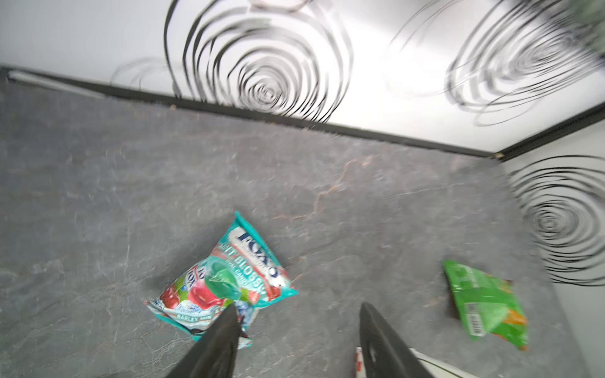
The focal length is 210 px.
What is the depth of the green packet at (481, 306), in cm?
37.7
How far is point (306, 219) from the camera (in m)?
0.366
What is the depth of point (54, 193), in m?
0.263
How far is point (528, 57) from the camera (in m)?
0.382
